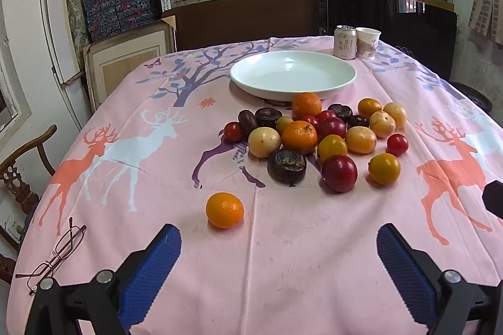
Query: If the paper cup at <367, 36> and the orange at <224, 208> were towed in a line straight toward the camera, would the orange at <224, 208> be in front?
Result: yes
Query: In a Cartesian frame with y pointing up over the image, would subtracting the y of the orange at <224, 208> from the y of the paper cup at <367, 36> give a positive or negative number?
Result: positive
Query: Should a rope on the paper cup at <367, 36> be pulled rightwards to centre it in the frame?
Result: no
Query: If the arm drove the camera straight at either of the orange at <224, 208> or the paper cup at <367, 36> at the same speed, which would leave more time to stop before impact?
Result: the paper cup
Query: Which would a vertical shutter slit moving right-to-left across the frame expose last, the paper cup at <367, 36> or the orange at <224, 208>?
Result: the orange
